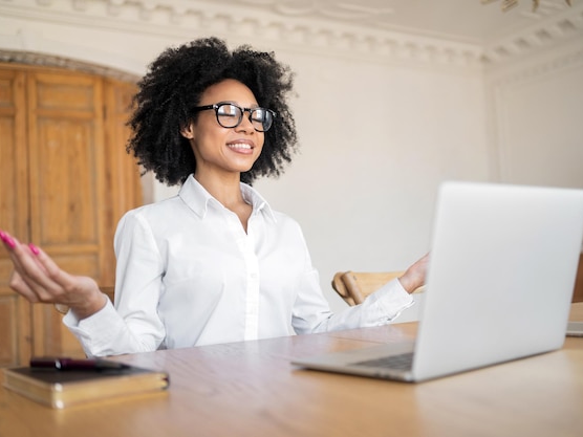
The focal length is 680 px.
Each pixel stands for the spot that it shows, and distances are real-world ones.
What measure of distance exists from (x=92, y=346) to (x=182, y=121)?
88 cm

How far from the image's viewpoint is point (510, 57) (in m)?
6.43

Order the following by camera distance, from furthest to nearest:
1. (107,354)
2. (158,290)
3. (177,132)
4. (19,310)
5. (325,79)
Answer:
1. (325,79)
2. (19,310)
3. (177,132)
4. (158,290)
5. (107,354)

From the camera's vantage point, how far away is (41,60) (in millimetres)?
4874

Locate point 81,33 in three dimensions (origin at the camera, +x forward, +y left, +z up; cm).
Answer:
(494, 152, 134)

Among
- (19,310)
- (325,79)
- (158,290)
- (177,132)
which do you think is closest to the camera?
(158,290)

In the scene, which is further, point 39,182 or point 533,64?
point 533,64

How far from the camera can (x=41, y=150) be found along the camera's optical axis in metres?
4.96

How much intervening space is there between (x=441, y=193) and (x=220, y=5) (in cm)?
490

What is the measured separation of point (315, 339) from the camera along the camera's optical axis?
1.36 m

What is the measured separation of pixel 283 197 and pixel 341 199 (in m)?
0.58

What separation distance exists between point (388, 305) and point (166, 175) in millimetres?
886

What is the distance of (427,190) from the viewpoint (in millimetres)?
6372

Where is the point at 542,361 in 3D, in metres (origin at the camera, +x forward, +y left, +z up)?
(0.95, -0.35, -0.20)

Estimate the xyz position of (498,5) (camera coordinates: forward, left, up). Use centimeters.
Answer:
(545, -167, 171)

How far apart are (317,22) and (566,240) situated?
16.5 ft

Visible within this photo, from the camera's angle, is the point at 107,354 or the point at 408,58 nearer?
the point at 107,354

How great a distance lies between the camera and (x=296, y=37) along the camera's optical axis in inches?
226

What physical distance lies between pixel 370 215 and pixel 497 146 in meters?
1.60

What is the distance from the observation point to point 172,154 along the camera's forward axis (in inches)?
81.0

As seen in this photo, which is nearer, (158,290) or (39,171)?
(158,290)

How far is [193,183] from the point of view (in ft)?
5.97

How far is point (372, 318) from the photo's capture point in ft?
5.23
